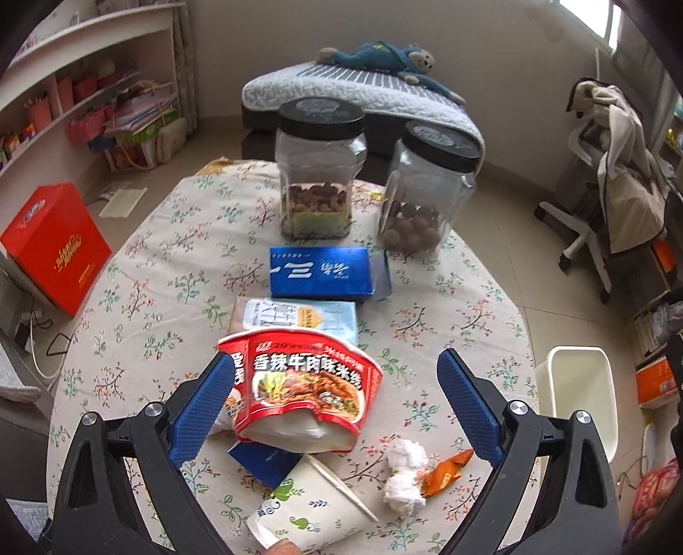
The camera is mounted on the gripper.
Q: Measured from the camera, is the spot at <385, 421> farther than the spot at <439, 117>?
[1] No
[2] Yes
A: 1
Q: Quick one: the spot at <230, 238> nearer the lens than the spot at <398, 474>?
[1] No
[2] Yes
A: 1
Q: Find the depth of the spot at <428, 159>.
[1] 24.0cm
[2] 36.1cm
A: 1
Q: Checking: how far is the spot at <455, 401> from my camera right now?
[1] 15.4cm
[2] 8.6cm
A: 2
